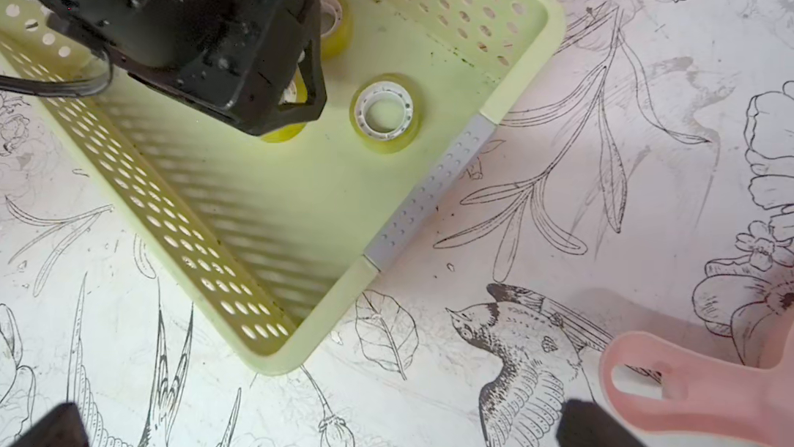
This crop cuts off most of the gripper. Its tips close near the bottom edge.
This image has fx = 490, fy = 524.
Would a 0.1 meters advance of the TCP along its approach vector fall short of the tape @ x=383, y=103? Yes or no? yes
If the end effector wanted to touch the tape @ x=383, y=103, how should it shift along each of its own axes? It's 1.4 inches right, 1.1 inches down and 9.3 inches forward in the gripper's frame.
